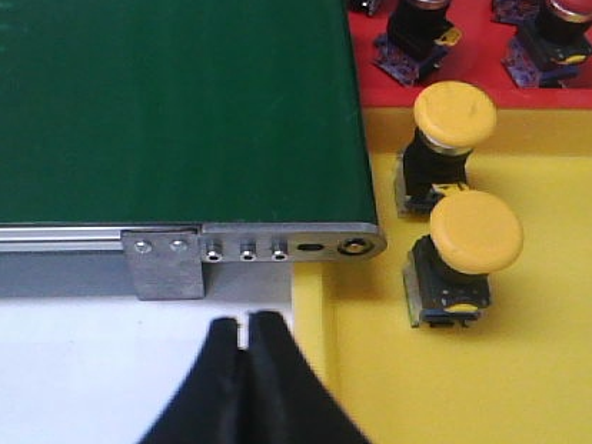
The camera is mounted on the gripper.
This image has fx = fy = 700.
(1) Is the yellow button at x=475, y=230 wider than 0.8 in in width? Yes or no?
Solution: Yes
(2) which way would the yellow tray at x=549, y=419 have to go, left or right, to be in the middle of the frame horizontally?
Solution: Left
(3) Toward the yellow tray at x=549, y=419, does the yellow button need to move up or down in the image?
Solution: Down
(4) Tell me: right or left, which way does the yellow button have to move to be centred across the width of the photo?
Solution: Left
